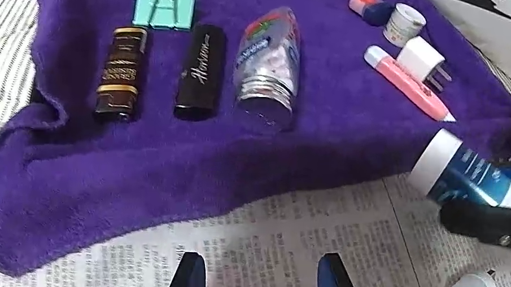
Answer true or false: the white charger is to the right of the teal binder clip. true
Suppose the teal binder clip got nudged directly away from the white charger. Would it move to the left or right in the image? left
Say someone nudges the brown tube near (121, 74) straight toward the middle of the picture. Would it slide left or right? right
